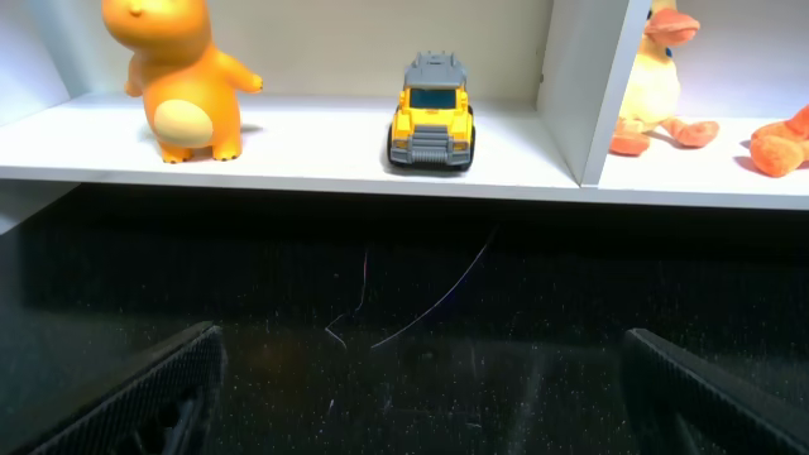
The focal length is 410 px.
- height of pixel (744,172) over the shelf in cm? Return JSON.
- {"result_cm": 0.0}
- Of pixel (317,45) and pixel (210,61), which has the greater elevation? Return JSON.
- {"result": "pixel (210,61)"}
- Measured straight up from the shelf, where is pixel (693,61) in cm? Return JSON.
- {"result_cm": 4.4}
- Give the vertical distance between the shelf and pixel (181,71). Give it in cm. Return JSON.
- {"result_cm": 7.2}
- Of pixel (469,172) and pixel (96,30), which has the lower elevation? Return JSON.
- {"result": "pixel (469,172)"}
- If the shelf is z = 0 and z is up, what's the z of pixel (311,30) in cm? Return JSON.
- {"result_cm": 6.7}
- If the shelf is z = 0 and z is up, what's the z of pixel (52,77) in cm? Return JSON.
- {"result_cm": 2.6}
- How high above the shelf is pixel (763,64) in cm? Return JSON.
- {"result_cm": 4.2}
